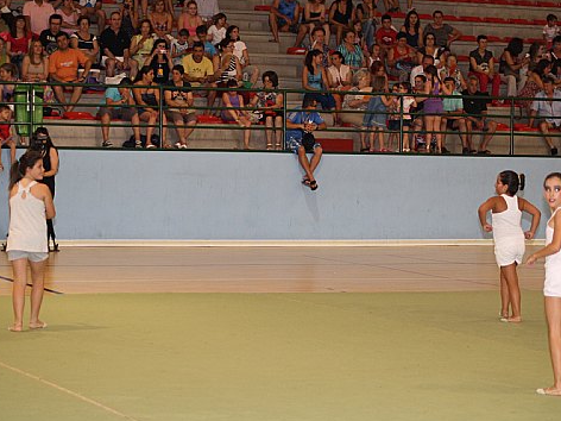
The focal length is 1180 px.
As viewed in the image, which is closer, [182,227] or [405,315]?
[405,315]

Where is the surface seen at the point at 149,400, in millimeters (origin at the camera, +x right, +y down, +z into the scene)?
(-845, 1220, 7585)

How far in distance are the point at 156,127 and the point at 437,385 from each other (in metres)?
14.6

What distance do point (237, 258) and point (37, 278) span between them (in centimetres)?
863

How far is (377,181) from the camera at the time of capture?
23.0 metres

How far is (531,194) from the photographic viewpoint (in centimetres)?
2374

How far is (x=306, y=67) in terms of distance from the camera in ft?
78.5

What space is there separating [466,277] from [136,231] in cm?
742

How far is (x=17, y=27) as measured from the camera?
2341 centimetres

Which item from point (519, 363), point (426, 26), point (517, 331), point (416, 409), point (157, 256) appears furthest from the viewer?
point (426, 26)

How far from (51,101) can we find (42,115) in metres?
0.74

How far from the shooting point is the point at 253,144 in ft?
77.0

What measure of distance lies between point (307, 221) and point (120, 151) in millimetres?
3817

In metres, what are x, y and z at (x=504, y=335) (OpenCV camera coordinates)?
(2.06, 1.15, 10.83)

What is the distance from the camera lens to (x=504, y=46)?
2865 centimetres

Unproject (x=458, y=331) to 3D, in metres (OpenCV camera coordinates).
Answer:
(1.68, 1.14, 11.10)

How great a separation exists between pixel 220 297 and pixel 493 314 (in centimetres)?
314

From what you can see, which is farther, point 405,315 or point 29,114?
point 29,114

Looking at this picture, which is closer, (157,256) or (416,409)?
(416,409)

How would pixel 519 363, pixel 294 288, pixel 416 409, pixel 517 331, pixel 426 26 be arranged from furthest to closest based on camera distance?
1. pixel 426 26
2. pixel 294 288
3. pixel 517 331
4. pixel 519 363
5. pixel 416 409

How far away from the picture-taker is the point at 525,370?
8966 millimetres

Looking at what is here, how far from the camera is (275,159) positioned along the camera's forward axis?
2234 cm

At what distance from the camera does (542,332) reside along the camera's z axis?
11135mm
